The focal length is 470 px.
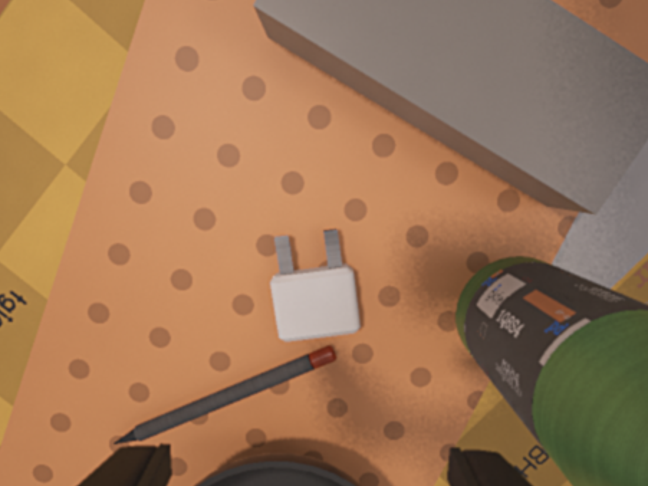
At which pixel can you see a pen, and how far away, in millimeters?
(230, 394), 223 millimeters

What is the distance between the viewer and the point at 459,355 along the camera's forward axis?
0.227 m

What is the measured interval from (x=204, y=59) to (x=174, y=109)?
2.5 cm

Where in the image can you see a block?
[464, 53]

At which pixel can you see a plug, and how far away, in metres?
(313,294), 0.208 metres

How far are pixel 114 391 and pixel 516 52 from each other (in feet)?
0.756

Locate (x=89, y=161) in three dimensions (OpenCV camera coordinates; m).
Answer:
(-0.106, -0.036, 0.215)

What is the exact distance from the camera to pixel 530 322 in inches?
6.12

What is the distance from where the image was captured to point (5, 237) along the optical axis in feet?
0.724

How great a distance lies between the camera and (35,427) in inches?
9.23

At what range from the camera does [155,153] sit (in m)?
0.214

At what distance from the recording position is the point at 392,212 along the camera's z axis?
0.711 ft

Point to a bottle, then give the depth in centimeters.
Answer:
[638,410], 10.9 centimeters

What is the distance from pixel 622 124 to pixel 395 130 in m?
0.086

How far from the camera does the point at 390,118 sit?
211 mm

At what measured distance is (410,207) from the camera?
8.52 inches

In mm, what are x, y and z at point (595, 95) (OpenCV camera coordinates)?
(97, -52, 170)
